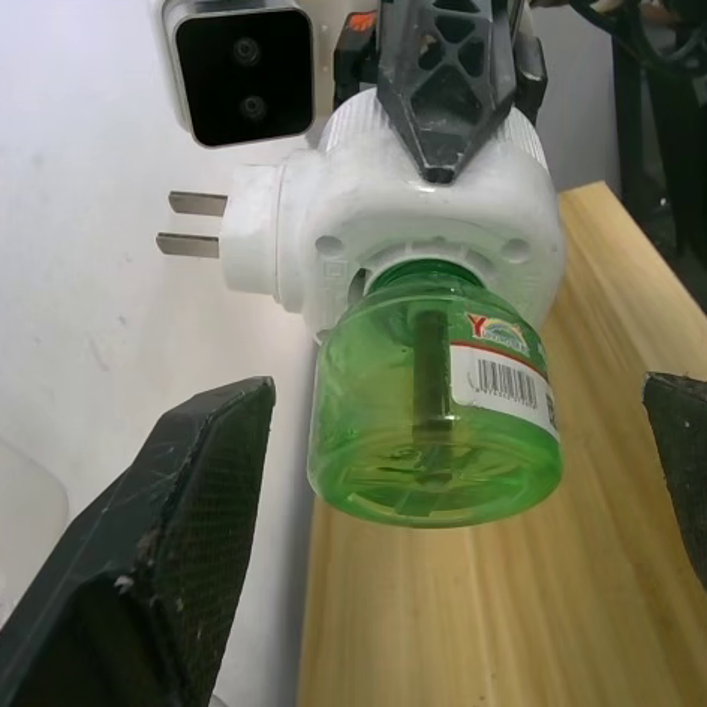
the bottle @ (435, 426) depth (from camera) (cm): 9.1
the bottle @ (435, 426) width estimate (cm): 4.2
